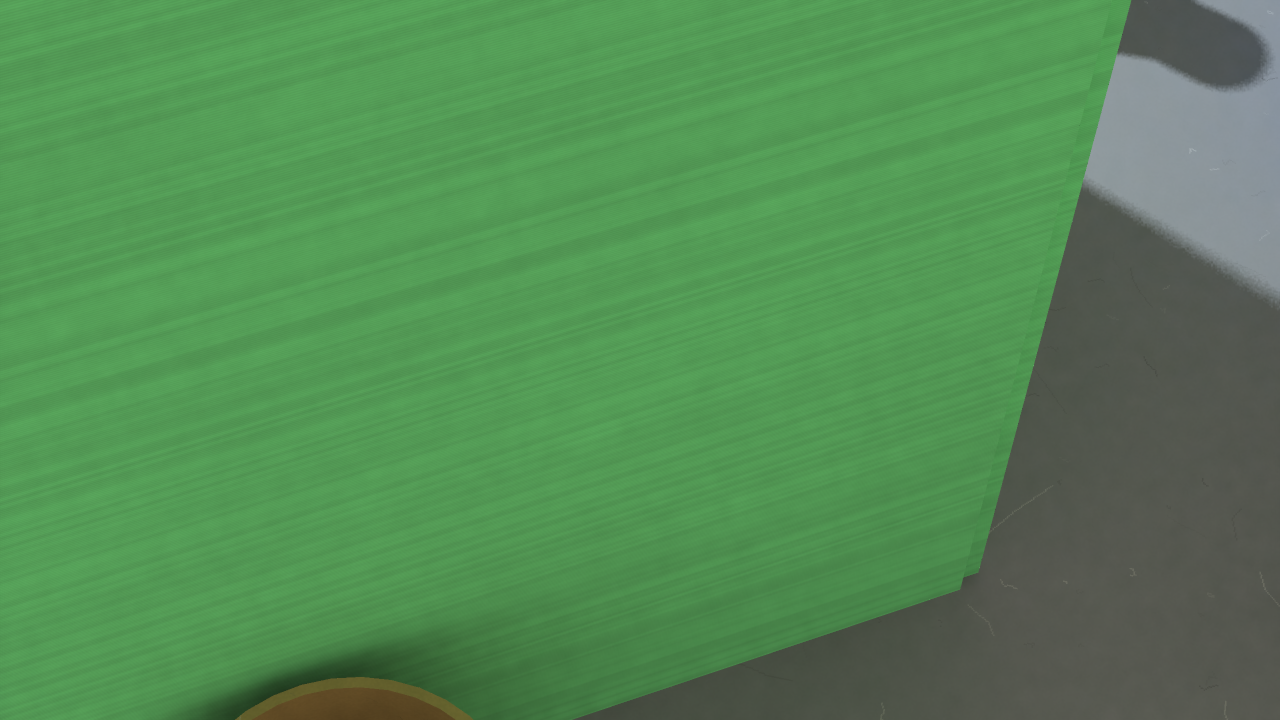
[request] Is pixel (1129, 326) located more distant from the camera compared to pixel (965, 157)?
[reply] yes
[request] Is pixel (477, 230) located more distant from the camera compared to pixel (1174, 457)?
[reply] no
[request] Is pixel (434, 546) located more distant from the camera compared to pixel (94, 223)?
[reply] yes
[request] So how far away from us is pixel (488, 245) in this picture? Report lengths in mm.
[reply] 538 millimeters
